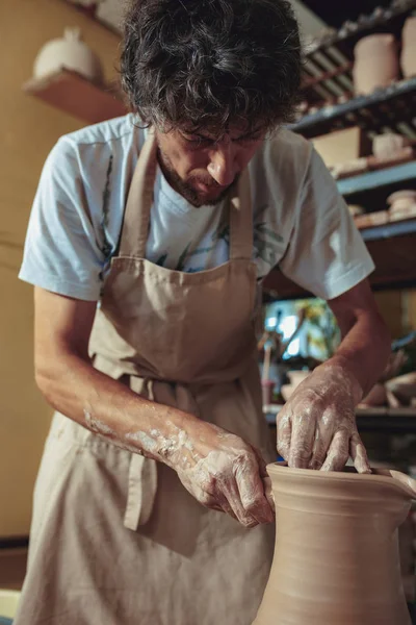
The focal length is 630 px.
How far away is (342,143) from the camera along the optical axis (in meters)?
2.88

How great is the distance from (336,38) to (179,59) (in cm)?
231

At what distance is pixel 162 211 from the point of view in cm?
132

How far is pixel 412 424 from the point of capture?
7.75 feet

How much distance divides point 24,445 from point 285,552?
3.00m

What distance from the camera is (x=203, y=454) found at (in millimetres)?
1000

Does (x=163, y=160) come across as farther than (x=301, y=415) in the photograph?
Yes

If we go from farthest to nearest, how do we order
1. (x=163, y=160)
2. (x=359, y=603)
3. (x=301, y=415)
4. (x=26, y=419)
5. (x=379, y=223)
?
1. (x=26, y=419)
2. (x=379, y=223)
3. (x=163, y=160)
4. (x=301, y=415)
5. (x=359, y=603)

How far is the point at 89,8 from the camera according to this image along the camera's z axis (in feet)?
13.5

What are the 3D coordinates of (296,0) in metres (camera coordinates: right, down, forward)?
(0.51, -1.79, 3.63)

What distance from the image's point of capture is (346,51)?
3.18 meters

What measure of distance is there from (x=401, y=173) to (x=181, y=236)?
1545 millimetres

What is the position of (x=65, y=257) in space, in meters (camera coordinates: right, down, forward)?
(-0.28, -0.11, 1.25)

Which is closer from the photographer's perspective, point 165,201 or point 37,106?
point 165,201

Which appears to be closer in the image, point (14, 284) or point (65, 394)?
point (65, 394)

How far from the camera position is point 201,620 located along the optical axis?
4.11 feet

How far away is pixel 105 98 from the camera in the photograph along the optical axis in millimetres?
3672

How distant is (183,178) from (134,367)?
42 cm

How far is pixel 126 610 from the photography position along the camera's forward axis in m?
1.23

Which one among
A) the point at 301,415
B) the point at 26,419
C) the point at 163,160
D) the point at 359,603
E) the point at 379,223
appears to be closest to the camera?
the point at 359,603

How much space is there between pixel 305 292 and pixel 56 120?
193cm

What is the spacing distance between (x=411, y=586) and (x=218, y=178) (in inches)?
69.4

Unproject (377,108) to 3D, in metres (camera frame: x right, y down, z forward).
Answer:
(0.77, -0.93, 2.89)
